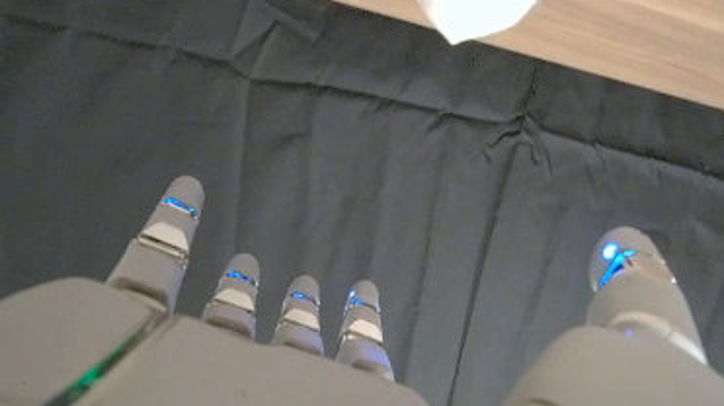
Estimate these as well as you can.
Is the spot at x=600, y=63 farther from the camera than the spot at x=477, y=145, or is it the other way around?
spot at x=477, y=145
For the log: distance between the spot at x=20, y=45 and the spot at x=477, y=145? Measure in cm. Digits only.
61.6
What's the depth of the spot at x=20, y=45 in this frame? Measure in cm. Digits only.
59.2
Where along the depth axis is the spot at x=63, y=61, counting from the camera? Measure in cm. Digits only.
59.5
